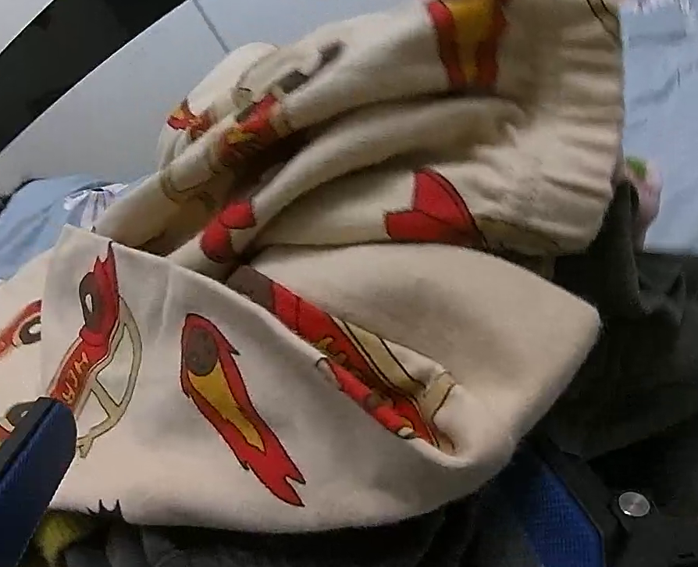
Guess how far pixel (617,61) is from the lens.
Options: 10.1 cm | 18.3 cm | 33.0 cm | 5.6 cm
10.1 cm
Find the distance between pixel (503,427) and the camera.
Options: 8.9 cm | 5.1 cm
8.9 cm
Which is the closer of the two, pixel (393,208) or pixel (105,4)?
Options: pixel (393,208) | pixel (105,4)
pixel (393,208)
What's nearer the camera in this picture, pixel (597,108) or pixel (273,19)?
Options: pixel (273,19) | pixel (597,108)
pixel (597,108)
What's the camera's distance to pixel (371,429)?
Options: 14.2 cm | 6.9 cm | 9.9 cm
9.9 cm
